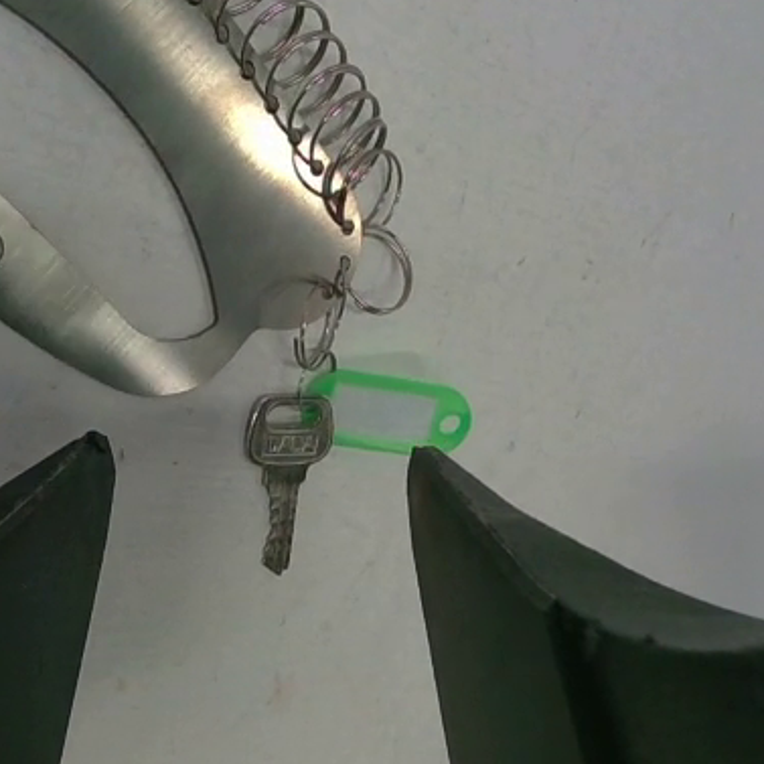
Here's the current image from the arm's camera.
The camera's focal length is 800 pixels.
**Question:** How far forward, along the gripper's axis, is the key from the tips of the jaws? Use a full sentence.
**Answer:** To be level with the key, the gripper must still advance 0.044 m.

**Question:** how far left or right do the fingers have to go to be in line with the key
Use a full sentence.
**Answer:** The left/right displacement of the key relative to the tool tip is 0.007 m to the right.

